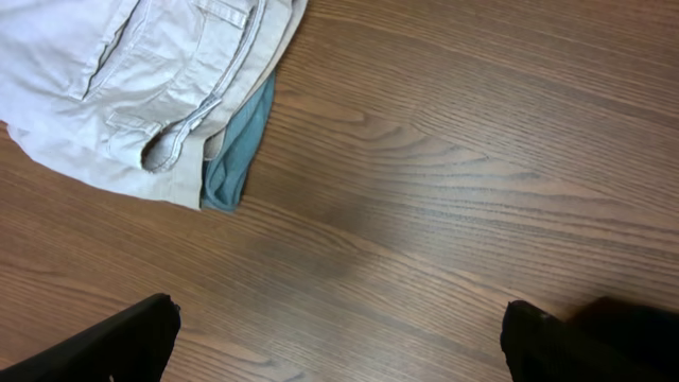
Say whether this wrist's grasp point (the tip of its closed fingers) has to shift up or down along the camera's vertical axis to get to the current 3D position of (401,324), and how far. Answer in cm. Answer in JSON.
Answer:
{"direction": "down", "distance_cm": 10.5}

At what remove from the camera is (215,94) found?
0.31 m

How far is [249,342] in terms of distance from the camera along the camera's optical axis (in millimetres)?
379

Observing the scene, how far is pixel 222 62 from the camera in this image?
1.011 feet

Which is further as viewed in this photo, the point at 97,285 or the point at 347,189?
the point at 97,285

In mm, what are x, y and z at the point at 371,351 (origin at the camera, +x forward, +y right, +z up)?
(366, 33, -170)

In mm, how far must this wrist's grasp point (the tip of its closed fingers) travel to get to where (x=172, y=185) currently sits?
270

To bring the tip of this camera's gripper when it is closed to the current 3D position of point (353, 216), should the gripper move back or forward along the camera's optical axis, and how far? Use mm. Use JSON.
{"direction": "forward", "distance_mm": 269}

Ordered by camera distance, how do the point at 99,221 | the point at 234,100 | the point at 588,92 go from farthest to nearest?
the point at 99,221
the point at 588,92
the point at 234,100

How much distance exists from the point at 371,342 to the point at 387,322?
28 mm

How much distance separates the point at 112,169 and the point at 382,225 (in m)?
0.27

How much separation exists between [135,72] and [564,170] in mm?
423

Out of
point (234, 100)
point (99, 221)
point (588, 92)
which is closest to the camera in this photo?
point (234, 100)

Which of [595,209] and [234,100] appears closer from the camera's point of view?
[234,100]

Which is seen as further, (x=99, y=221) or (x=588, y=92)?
(x=99, y=221)

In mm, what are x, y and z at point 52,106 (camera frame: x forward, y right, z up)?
(301, -254, 76)

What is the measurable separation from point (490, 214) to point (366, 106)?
0.17m

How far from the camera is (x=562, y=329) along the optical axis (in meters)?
0.07

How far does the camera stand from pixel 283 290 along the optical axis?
0.37 meters

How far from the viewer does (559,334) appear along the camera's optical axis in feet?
0.24

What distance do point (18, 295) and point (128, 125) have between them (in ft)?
0.99

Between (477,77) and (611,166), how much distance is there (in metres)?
0.16

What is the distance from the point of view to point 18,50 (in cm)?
31.8

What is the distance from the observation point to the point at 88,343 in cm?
6.4

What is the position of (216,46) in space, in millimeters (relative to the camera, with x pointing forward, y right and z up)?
(308, -111, 131)

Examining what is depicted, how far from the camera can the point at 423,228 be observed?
358mm

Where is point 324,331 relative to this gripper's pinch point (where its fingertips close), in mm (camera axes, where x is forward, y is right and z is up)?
(275, -17, -117)
